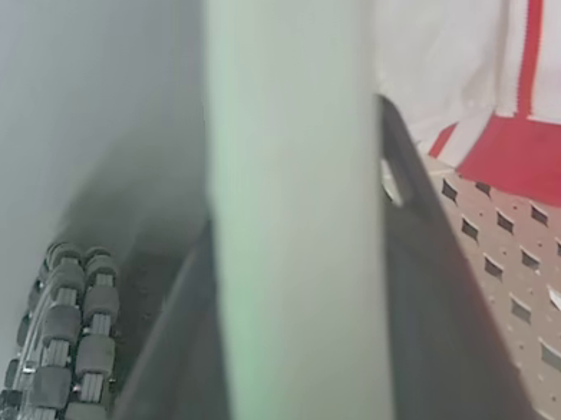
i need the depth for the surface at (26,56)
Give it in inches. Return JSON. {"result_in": 18.8}
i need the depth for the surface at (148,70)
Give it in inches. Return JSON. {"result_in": 19.6}
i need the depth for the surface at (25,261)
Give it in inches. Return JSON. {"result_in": 21.7}
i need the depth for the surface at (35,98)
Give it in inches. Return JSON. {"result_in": 19.5}
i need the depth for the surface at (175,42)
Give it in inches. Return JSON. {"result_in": 19.3}
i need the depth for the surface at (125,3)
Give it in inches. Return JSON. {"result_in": 18.5}
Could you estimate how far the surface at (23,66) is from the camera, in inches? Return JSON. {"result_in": 19.0}
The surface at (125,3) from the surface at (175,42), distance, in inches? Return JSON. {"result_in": 1.7}
